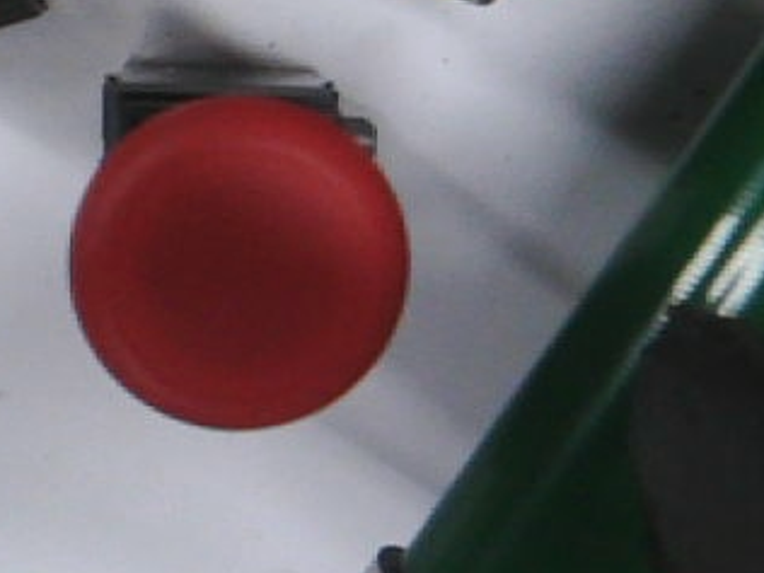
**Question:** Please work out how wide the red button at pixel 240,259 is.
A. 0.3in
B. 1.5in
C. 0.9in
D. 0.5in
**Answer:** B

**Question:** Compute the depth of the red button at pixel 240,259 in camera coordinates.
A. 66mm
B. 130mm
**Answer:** B

